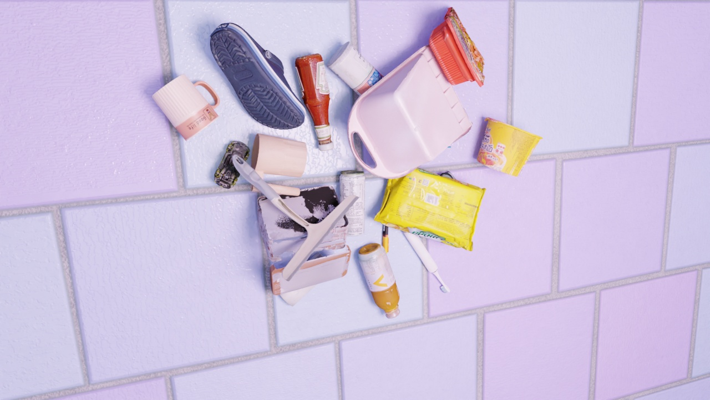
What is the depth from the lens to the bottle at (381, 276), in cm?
122.8
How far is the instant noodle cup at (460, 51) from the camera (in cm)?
113.7
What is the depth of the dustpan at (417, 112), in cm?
112.1
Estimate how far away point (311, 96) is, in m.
1.073
